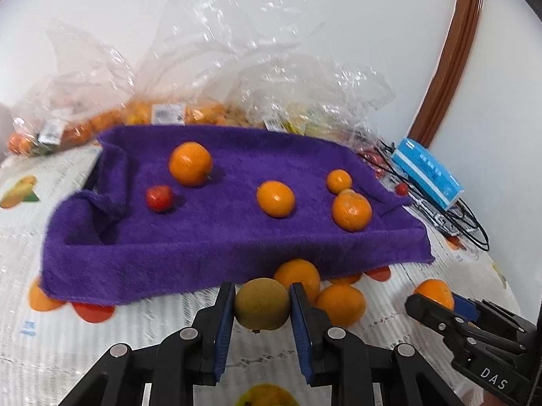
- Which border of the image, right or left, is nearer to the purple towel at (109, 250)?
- Left.
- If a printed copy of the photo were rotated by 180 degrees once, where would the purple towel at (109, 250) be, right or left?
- Right.
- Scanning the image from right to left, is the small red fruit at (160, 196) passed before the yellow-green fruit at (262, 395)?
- No.
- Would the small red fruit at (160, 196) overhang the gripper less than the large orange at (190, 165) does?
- Yes.
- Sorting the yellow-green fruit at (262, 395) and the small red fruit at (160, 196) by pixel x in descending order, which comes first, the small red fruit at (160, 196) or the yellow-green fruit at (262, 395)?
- The yellow-green fruit.
